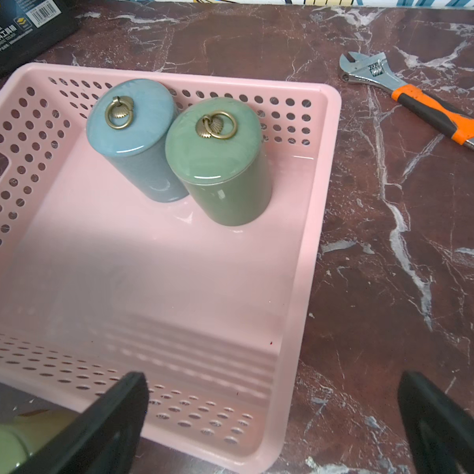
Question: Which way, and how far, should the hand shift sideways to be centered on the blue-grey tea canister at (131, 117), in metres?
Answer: Left 0.116 metres

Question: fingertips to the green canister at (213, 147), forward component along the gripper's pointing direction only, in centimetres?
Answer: Roughly 14.4 centimetres

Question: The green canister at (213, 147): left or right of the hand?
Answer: Left

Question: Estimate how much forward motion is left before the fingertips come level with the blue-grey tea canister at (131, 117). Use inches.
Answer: Roughly 6.7 inches

